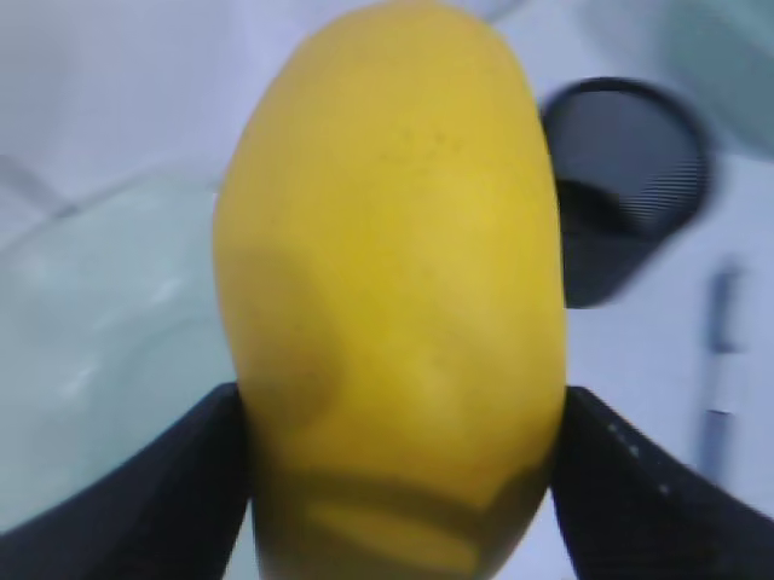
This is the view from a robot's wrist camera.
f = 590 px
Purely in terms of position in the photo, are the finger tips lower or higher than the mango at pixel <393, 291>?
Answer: lower
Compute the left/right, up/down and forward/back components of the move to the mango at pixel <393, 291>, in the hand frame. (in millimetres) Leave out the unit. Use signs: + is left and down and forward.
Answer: [1, -40, -25]
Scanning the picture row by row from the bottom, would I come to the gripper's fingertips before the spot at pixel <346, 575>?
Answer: no
